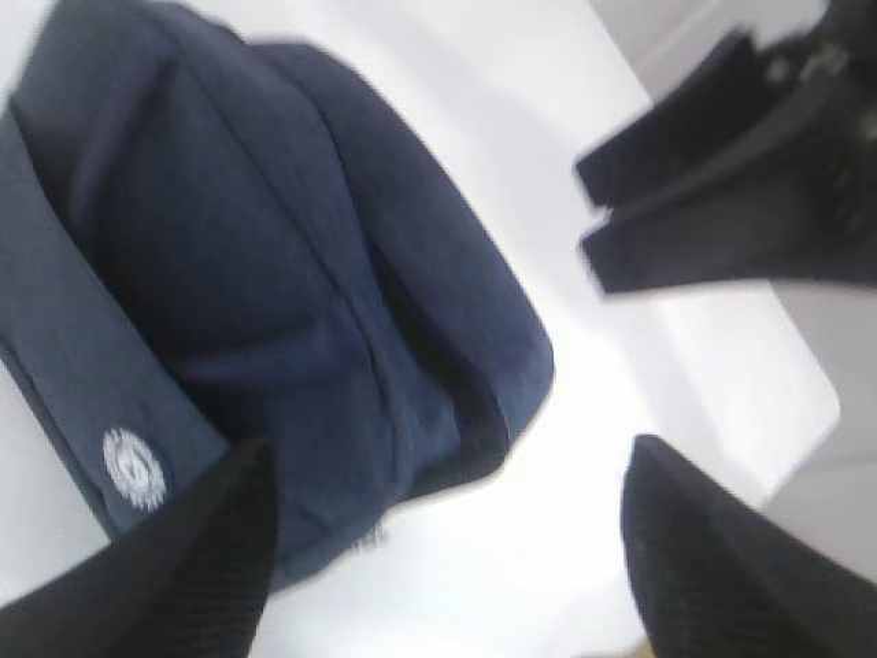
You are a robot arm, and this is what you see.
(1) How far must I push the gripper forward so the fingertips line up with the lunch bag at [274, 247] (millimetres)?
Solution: 96
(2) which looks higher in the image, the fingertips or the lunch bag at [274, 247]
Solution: The lunch bag at [274, 247]
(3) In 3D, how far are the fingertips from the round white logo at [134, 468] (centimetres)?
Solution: 19.0
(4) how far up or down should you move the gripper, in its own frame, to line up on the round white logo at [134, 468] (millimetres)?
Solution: 80 down
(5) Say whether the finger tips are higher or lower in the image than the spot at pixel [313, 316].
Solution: Lower
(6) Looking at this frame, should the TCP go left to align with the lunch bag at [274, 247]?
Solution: Yep
